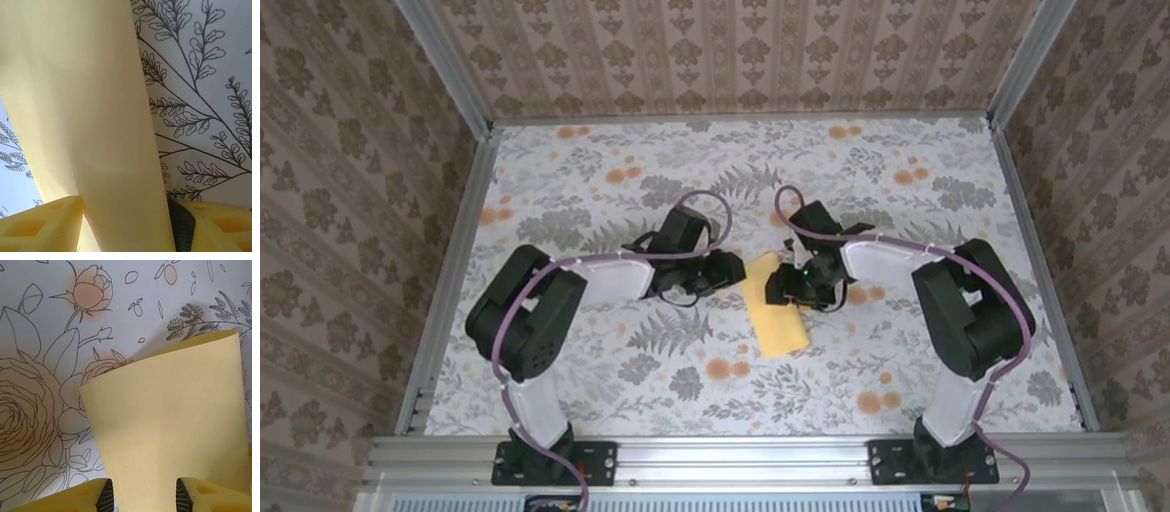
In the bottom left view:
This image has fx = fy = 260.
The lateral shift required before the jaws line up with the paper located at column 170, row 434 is 1.4 centimeters right.
